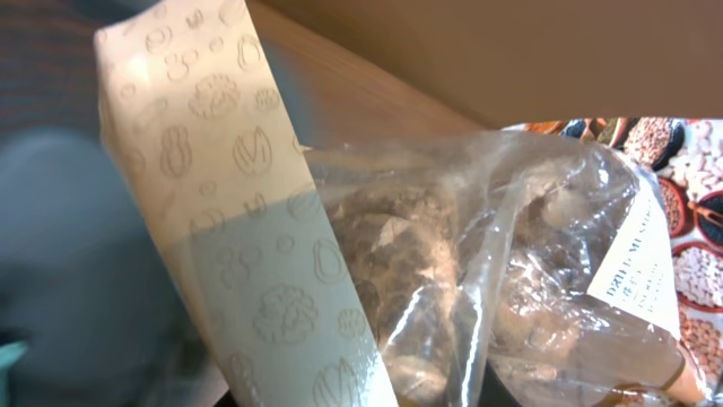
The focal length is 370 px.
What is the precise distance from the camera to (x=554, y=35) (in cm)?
45.9

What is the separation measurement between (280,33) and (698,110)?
585 mm

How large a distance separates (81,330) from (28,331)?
0.04 m

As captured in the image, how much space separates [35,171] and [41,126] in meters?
0.05

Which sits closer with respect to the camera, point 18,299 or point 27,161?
point 18,299

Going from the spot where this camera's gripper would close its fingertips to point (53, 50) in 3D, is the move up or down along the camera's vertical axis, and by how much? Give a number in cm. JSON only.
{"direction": "up", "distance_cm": 19.9}

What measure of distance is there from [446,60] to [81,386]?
0.59m

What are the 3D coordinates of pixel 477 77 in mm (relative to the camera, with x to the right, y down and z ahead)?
(175, -195, 560)

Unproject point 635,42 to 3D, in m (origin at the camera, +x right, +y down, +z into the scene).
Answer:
(0.325, -0.194, 0.433)

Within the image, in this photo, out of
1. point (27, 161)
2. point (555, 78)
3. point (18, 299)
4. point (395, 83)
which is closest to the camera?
point (18, 299)

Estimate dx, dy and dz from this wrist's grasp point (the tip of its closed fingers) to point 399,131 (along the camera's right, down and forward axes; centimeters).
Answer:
(5.7, -14.5, 46.6)

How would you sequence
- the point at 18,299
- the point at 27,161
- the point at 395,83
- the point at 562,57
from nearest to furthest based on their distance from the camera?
1. the point at 18,299
2. the point at 27,161
3. the point at 562,57
4. the point at 395,83

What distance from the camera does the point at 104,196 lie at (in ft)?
1.25

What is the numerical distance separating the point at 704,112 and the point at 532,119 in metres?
0.21

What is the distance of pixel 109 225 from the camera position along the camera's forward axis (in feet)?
1.24

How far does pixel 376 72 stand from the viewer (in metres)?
0.57

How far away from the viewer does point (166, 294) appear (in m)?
0.39

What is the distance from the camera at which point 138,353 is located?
1.199ft

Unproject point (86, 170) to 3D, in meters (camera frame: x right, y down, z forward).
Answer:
(-0.289, -0.036, 0.380)

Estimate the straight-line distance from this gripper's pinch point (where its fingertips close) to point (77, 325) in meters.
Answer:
0.39

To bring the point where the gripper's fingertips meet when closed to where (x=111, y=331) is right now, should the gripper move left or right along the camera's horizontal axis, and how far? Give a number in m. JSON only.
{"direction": "left", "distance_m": 0.249}

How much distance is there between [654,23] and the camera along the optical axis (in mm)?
406

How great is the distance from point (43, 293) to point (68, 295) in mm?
20

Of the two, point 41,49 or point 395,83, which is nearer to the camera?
point 41,49

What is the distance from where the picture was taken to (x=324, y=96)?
1.746 feet

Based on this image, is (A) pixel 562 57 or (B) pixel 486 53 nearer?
(A) pixel 562 57

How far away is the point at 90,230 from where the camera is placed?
370 mm
